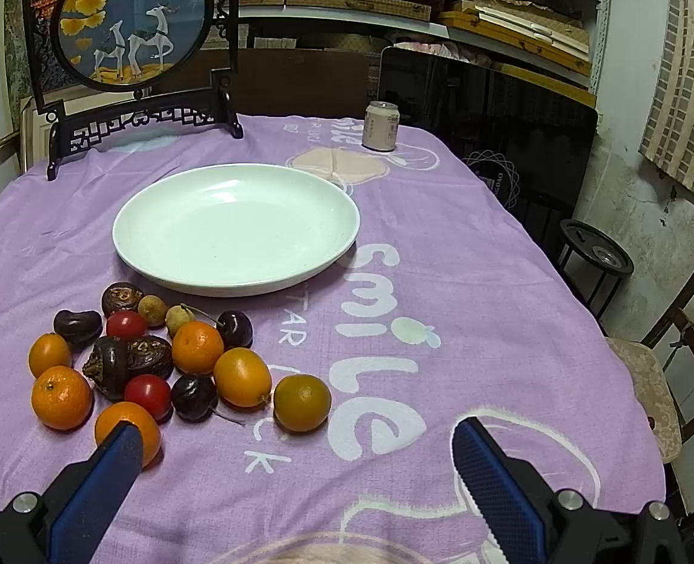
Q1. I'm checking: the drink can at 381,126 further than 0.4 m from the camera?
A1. Yes

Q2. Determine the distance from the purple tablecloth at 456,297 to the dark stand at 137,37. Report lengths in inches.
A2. It's about 27.1 in.

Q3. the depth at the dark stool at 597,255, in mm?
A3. The dark stool at 597,255 sits about 1172 mm away.

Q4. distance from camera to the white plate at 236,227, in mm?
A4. Somewhere near 390 mm.

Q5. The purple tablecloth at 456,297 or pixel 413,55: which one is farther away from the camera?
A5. Pixel 413,55, I'd say.

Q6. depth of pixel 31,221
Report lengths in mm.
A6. I'd estimate 378 mm.

